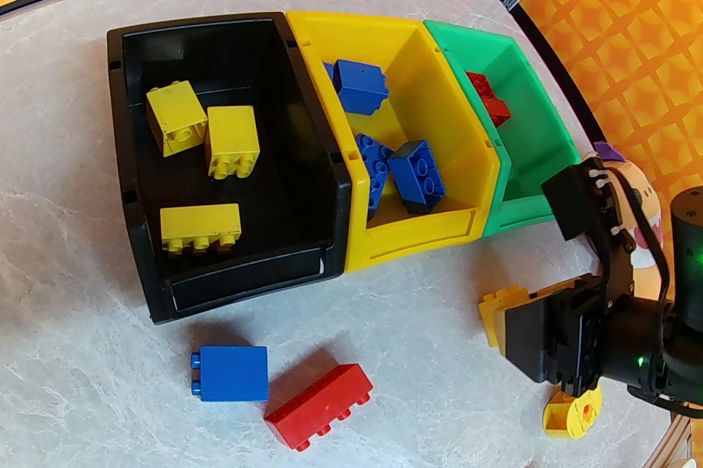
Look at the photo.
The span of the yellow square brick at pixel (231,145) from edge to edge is 0.03 metres.
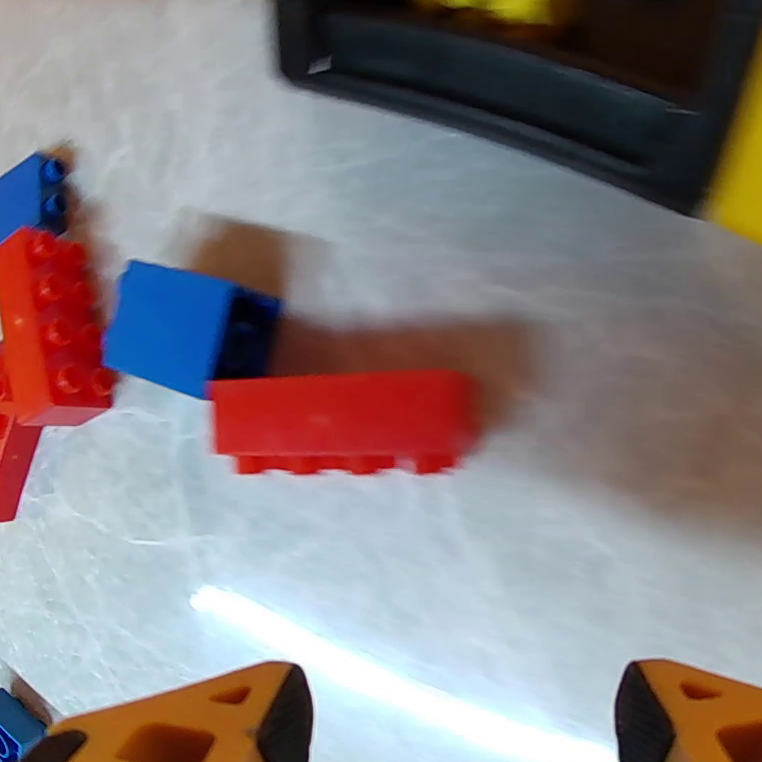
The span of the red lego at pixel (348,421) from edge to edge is 0.02 metres.
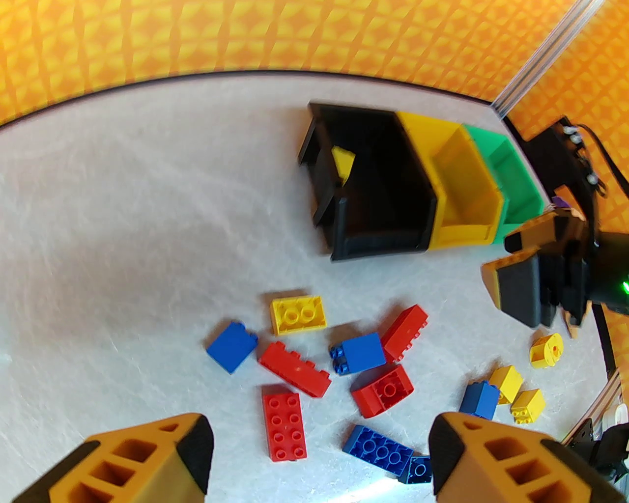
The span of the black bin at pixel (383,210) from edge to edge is 0.13 metres.
